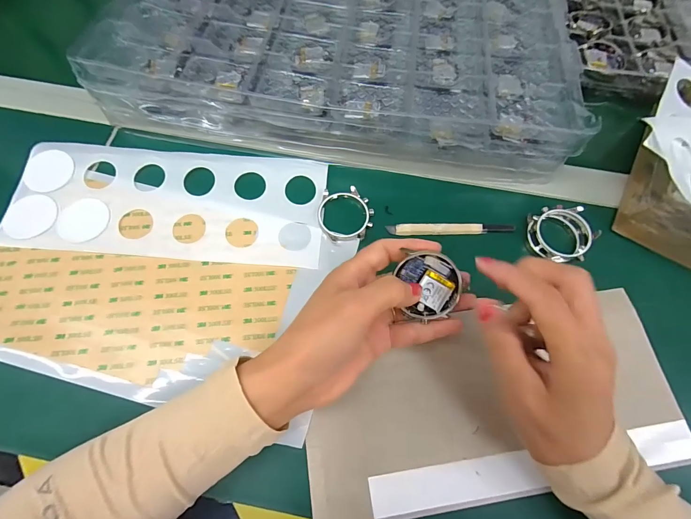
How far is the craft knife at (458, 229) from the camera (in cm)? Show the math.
Edge pixels: (386, 229), (515, 229)
Physical size across the view ≈ 11.5 cm
Size in the image = 515 - 386 = 129 px
Focal length ≈ 340 px
Distance from the camera = focal length × physical size / size in the image = 340 × 11.5 / 129 = 30.3 cm
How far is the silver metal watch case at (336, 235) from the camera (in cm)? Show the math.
Edge pixels: (317, 213), (374, 213)
Physical size across the view ≈ 5.1 cm
Size in the image = 374 - 317 = 57 px
Distance from the camera = focal length × physical size / size in the image = 340 × 5.1 / 57 = 30.4 cm
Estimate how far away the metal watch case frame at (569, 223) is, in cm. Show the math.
Edge pixels: (525, 234), (600, 234)
Physical size across the view ≈ 6.5 cm
Size in the image = 600 - 525 = 75 px
Distance from the camera = focal length × physical size / size in the image = 340 × 6.5 / 75 = 29.5 cm
